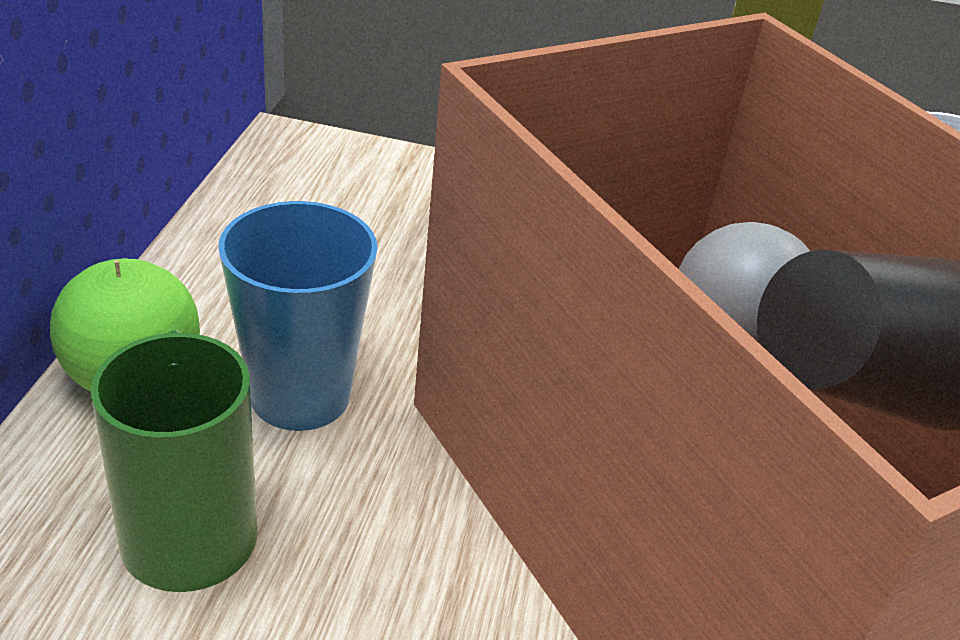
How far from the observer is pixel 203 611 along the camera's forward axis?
1.683 feet

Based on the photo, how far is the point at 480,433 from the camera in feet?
1.846

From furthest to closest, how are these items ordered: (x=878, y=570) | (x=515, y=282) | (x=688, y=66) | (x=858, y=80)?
(x=688, y=66)
(x=858, y=80)
(x=515, y=282)
(x=878, y=570)

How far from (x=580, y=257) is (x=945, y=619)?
188 mm

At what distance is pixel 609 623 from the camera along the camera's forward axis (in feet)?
1.605

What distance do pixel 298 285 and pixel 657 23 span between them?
2824mm

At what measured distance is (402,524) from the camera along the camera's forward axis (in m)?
0.566

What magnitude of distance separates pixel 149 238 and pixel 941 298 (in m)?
0.516

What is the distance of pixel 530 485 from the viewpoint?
526 mm

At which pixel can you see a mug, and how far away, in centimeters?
(182,474), 46.9 centimeters

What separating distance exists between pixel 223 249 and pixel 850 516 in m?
0.346

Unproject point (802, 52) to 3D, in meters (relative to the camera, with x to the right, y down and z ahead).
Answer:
(0.169, -0.140, 0.560)

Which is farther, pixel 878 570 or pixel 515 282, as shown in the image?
pixel 515 282

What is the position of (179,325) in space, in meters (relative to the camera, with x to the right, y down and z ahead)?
(-0.165, 0.003, 0.590)

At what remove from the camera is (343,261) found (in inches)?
23.82

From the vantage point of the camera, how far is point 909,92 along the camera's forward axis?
9.935 feet

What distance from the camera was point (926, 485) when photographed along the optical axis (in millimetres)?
559

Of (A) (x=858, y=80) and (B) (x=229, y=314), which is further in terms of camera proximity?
(B) (x=229, y=314)
